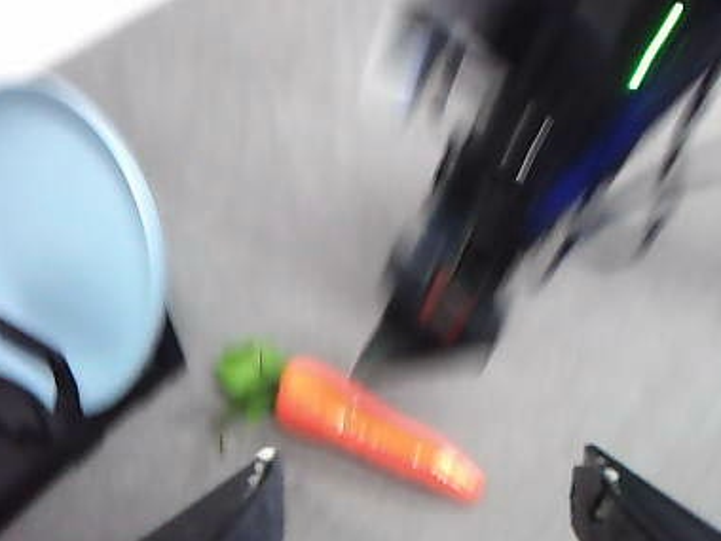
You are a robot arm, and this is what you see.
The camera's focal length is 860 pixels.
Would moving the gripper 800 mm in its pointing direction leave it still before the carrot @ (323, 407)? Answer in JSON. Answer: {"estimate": false}
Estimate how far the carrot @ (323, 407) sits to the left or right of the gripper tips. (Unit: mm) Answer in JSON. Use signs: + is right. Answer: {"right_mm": -66}
